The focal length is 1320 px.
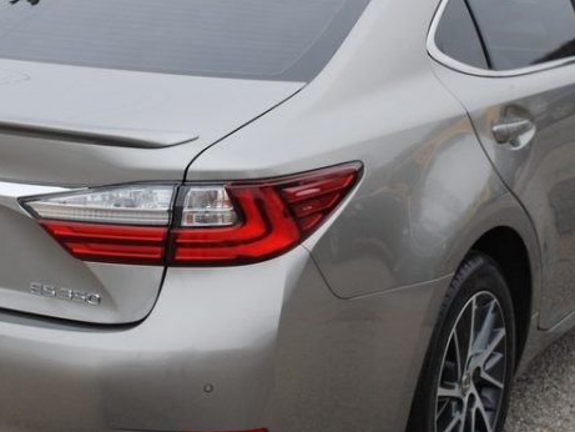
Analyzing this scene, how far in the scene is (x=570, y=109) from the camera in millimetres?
4002

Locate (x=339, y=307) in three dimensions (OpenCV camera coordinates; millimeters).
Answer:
(114, 200, 2904)

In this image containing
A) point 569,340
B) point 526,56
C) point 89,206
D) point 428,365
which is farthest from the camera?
point 569,340

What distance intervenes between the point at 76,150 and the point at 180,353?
48cm

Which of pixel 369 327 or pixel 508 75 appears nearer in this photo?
pixel 369 327

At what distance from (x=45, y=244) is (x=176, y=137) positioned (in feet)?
1.18

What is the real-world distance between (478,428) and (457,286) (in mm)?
512

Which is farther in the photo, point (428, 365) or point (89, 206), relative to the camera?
point (428, 365)

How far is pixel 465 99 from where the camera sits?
3.48 meters

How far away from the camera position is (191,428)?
2.78 meters

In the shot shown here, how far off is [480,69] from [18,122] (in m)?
1.38

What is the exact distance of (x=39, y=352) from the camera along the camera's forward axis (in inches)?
110

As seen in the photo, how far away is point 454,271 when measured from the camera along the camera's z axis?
3.27 meters

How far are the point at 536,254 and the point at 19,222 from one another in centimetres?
162

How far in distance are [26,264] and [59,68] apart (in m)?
0.62

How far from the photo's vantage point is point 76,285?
2794 mm

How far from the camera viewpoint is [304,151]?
2.88 m

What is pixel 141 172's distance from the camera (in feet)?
9.02

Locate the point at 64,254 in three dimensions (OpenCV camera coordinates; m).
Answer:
(-0.47, 0.08, 2.79)

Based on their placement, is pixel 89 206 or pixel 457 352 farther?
pixel 457 352

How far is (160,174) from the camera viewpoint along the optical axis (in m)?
2.74

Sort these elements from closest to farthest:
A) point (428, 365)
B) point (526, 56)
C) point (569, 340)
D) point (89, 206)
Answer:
point (89, 206) < point (428, 365) < point (526, 56) < point (569, 340)

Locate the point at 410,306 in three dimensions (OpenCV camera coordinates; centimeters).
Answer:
(29, 21, 311)
